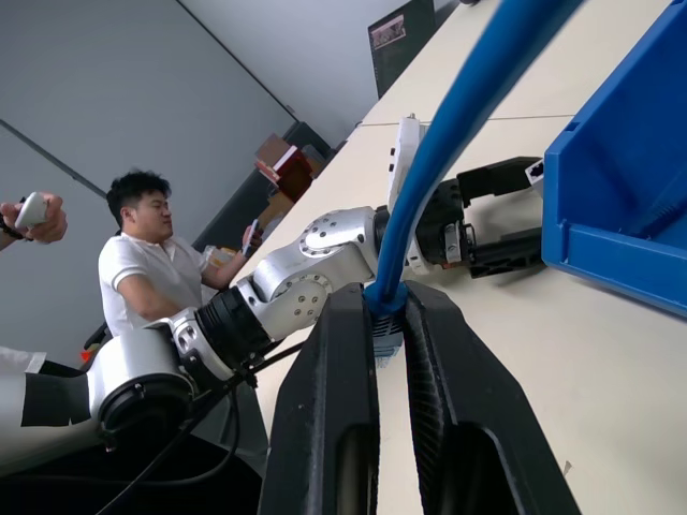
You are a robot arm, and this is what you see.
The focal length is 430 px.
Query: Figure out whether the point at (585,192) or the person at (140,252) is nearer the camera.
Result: The point at (585,192)
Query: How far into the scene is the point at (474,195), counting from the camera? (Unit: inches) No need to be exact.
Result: ~12 inches
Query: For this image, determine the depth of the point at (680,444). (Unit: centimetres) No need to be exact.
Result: ~17 centimetres
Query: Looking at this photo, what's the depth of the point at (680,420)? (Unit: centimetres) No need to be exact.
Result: ~18 centimetres
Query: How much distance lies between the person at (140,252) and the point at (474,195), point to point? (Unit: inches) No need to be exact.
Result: ~43 inches
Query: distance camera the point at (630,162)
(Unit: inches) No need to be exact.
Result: ~9 inches
